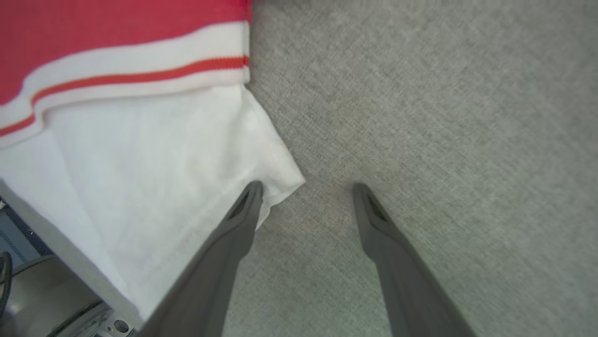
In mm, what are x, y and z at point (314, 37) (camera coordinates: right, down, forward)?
(8, -59, 104)

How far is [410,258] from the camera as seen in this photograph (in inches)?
2.77

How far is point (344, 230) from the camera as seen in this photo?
11.8 cm

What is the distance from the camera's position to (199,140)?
0.110 m

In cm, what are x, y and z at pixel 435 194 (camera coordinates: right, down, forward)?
(6.5, 1.3, 10.8)

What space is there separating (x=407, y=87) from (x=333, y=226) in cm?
7.4

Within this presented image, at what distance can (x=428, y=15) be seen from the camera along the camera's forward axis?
0.311 ft

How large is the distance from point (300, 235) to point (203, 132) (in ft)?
0.234

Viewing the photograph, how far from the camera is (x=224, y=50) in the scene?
0.106 meters

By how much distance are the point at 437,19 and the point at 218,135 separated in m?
0.109

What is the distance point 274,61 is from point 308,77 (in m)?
0.018

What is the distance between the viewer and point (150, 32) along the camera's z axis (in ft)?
0.349

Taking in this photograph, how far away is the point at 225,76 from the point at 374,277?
12.4 cm

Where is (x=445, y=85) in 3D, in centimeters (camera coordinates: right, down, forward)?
(6.5, -3.6, 9.9)

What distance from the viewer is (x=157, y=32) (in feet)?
0.349

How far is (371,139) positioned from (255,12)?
0.079m

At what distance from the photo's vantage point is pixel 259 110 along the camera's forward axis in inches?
4.45

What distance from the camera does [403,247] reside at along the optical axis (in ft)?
0.242
